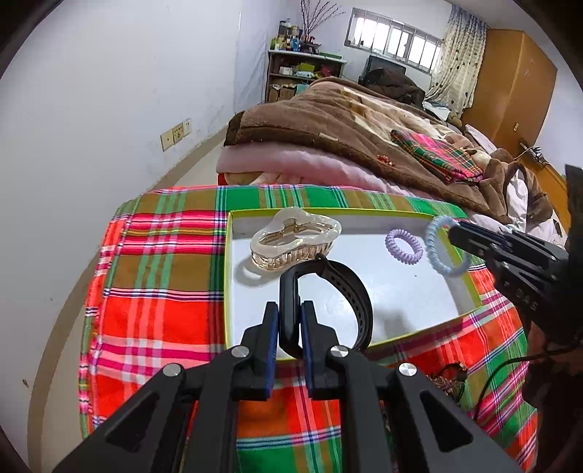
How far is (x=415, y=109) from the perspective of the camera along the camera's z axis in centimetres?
124.2

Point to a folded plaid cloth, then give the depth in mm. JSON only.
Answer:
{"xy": [437, 153], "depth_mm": 623}

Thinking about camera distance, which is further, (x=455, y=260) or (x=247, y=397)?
(x=455, y=260)

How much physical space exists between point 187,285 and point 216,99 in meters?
1.449

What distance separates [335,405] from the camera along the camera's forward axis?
150mm

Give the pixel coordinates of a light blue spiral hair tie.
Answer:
(441, 251)

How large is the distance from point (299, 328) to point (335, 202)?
8.99 inches

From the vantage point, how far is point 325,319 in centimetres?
19.9

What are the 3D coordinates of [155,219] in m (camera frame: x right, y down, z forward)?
(-0.167, -0.040, 0.246)

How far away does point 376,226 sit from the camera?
275mm

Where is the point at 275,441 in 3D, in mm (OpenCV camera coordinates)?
(-10, 149, 127)

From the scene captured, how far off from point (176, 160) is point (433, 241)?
1.239m

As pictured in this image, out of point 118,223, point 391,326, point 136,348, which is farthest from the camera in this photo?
point 118,223

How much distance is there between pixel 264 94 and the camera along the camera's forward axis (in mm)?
1841

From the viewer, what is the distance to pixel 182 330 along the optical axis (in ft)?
0.565

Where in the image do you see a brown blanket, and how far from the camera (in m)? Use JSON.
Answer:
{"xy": [328, 127], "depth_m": 0.458}

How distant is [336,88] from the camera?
0.865 metres

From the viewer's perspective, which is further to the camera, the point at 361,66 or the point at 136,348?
the point at 361,66

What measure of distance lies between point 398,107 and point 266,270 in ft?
5.595

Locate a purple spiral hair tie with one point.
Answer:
(403, 246)

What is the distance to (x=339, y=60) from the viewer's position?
152.1 cm

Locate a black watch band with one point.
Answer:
(350,291)
